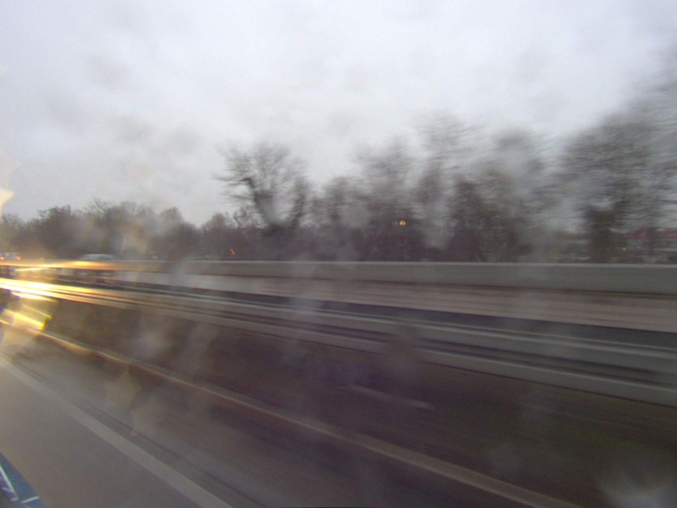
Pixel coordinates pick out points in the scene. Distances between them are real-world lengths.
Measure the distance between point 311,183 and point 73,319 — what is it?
25.6 m

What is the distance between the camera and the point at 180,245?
6188cm

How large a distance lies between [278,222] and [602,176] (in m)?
19.7

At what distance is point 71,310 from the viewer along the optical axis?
10.3 meters

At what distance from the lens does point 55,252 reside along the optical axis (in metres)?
68.5

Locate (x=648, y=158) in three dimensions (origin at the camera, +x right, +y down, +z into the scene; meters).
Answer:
(14.40, -4.29, 19.86)

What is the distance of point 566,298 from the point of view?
3.07 meters

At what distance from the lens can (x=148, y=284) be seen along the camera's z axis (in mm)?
7706

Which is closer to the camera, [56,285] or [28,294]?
[56,285]

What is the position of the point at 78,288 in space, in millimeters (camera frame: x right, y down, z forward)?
(-5400, 705, 8664)

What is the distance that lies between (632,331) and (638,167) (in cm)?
2185

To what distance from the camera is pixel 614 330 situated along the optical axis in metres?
3.37

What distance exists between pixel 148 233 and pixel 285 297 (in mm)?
56261

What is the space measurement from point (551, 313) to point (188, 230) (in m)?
65.1

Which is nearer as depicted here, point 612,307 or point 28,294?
point 612,307

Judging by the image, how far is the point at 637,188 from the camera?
2015cm

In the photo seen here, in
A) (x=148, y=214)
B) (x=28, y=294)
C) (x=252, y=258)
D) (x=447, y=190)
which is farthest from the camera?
(x=148, y=214)

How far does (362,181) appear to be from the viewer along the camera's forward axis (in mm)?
22279

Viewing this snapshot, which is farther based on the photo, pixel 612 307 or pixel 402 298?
pixel 402 298

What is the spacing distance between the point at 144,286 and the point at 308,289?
530 centimetres

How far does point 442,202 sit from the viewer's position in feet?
79.8

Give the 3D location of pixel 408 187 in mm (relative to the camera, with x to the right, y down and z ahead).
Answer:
(3683, -3396, 22210)

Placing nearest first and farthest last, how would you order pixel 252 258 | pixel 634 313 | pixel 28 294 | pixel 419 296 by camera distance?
pixel 634 313, pixel 419 296, pixel 28 294, pixel 252 258
